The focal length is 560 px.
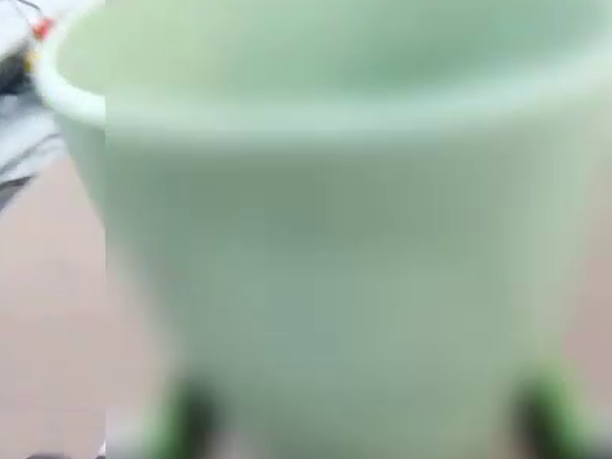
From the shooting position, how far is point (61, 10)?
99.8 centimetres

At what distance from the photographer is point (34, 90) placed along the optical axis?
2.664 ft

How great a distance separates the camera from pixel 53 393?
0.716 feet

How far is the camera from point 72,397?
8.50 inches

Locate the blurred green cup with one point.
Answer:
[347, 152]

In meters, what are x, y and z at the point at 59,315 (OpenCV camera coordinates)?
(-0.120, 0.042, 0.253)

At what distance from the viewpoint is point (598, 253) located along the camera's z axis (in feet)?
0.775

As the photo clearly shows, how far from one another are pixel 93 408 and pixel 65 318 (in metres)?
0.057

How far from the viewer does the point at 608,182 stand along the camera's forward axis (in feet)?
0.893

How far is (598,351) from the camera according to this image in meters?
0.197

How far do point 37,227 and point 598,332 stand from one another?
0.300 meters

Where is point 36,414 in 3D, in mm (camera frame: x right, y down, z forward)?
(-115, 78, 210)

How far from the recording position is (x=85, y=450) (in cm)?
19.6
